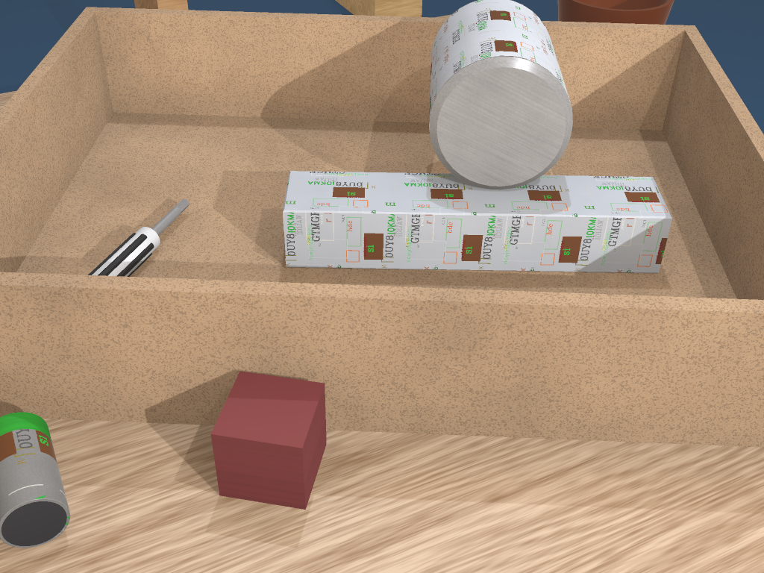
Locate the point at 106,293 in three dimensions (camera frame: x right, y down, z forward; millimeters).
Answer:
(-109, 3, 356)

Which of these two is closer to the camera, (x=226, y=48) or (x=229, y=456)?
(x=229, y=456)

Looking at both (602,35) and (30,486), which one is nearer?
(30,486)

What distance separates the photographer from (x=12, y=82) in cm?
260.8

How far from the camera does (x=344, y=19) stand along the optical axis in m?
0.585

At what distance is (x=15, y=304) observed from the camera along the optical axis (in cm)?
36.1

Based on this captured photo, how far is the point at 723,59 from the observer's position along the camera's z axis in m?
2.826

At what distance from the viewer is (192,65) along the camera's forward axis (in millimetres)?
608

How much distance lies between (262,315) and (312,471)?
0.223ft

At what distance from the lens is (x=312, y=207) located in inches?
18.50

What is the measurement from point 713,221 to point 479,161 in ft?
0.481

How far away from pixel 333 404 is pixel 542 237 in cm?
15.7

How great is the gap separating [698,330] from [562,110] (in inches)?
5.90

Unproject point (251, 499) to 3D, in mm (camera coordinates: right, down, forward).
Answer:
(-53, 87, 366)

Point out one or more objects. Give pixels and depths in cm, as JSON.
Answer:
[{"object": "can", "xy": [497, 96], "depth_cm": 45.3}, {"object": "box", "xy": [474, 223], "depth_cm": 47.1}]

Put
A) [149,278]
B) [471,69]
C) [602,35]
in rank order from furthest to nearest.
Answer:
[602,35] > [471,69] > [149,278]

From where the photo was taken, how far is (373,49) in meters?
0.596

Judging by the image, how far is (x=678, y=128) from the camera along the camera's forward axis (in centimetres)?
58.6
